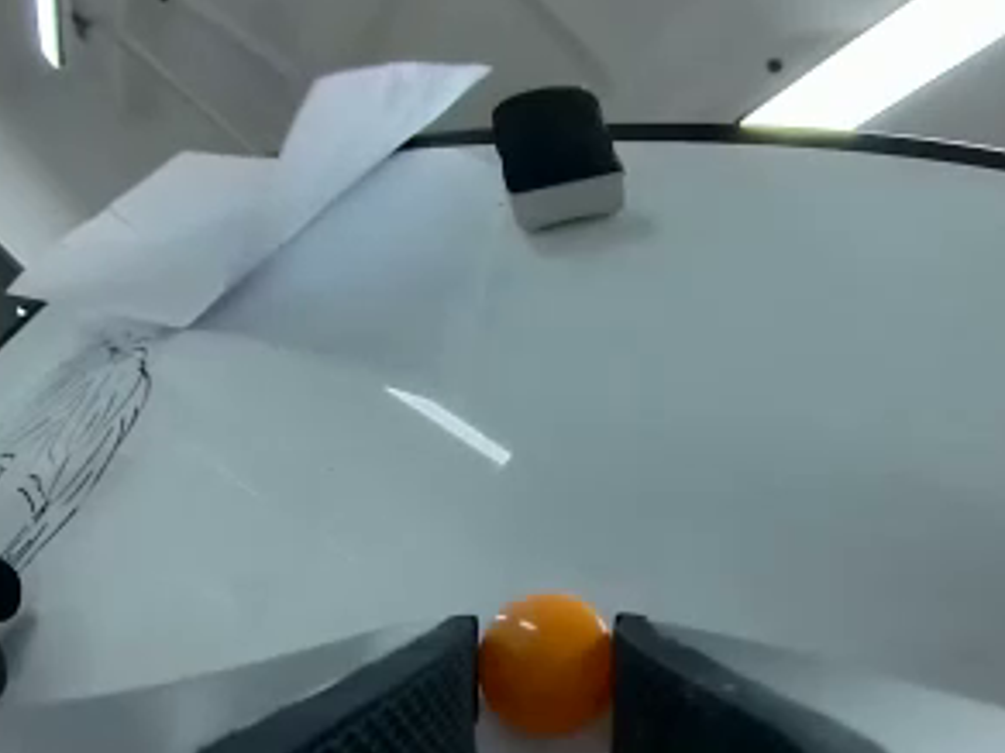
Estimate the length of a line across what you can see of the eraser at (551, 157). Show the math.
Real span ≈ 5.3 cm
Endpoints: (500, 169), (614, 143)
Apparent span = √((614 - 500)² + (169 - 143)²) = 117 px
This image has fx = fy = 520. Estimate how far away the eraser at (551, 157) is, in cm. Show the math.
Depth = focal length × real span / apparent span = 520 × 5.3 / 117 = 23.6 cm
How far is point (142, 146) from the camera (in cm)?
271.4
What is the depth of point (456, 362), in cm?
18.4
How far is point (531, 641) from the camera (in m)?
0.106
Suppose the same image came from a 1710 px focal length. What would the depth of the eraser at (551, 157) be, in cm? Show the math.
Depth = focal length × real span / apparent span = 1710 × 5.3 / 117 = 77.5 cm
